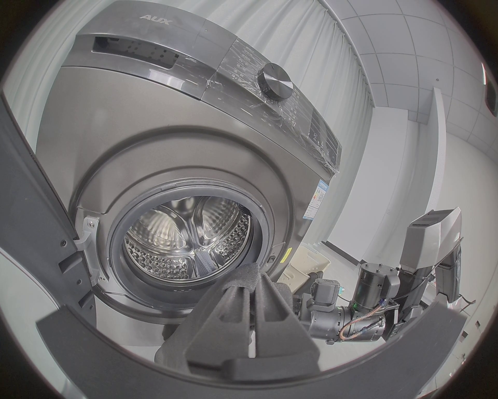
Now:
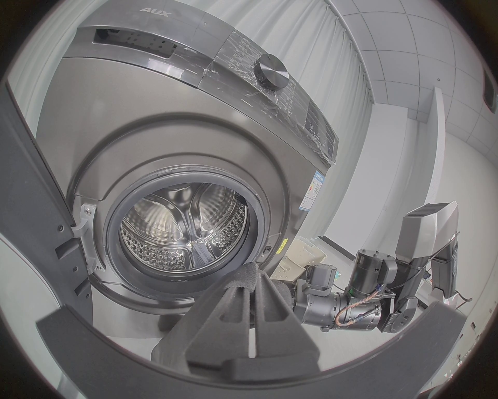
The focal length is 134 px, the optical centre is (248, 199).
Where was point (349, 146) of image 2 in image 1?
[351, 151]
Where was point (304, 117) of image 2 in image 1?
[308, 127]
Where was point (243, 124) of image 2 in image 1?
[246, 135]
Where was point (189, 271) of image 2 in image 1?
[193, 281]
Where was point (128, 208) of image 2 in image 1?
[131, 221]
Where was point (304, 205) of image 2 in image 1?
[308, 214]
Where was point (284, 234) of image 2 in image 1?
[288, 243]
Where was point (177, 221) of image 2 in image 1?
[180, 229]
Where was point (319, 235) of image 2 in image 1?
[322, 240]
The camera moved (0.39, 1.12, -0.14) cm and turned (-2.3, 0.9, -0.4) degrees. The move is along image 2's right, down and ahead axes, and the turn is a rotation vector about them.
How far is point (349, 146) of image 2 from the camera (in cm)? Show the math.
In image 1: (351, 151)
Lens distortion: too large to triangulate
Estimated depth ≈ 153.7 cm
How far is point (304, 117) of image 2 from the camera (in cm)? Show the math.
In image 1: (308, 127)
Lens distortion: too large to triangulate
Estimated depth ≈ 22.9 cm
